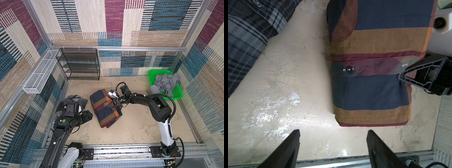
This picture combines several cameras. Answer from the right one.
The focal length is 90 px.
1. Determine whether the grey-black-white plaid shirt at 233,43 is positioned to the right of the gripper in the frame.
No
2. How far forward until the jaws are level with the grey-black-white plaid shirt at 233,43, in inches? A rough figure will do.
3 in
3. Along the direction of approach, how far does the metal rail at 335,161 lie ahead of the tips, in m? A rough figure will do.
0.09 m
